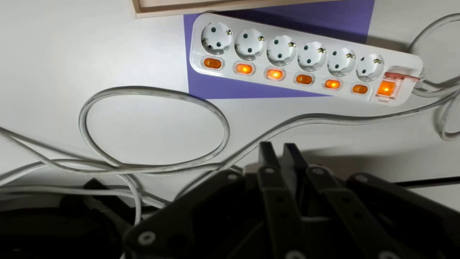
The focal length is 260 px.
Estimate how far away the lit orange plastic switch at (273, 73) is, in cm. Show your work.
True size ≈ 2.4 cm
Edge pixels: (266, 73), (283, 75)
Size in pixels = √((283 − 266)² + (75 − 73)²) = 17 px
Depth = focal length × true size ÷ size in pixels = 260 × 2.4 ÷ 17 = 36.7 cm
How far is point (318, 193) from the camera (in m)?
0.113
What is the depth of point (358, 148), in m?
0.466
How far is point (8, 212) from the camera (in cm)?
43.9
